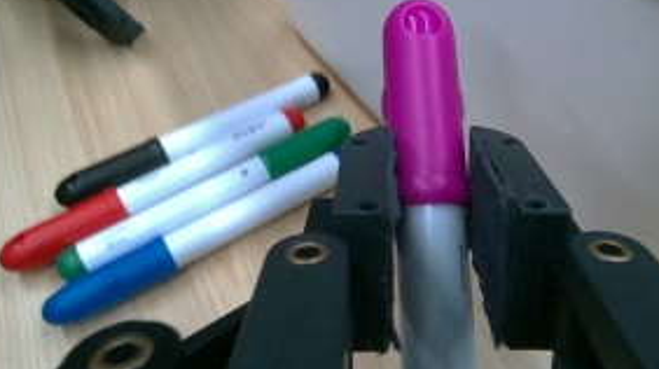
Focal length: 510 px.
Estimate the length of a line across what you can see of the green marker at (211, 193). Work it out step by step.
Real size ≈ 13.3 cm
Edge pixels: (58, 270), (347, 126)
Size in pixels = √((347 - 58)² + (270 - 126)²) = 323 px
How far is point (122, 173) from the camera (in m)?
0.222
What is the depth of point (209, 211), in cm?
21.7
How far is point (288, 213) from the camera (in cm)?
23.1
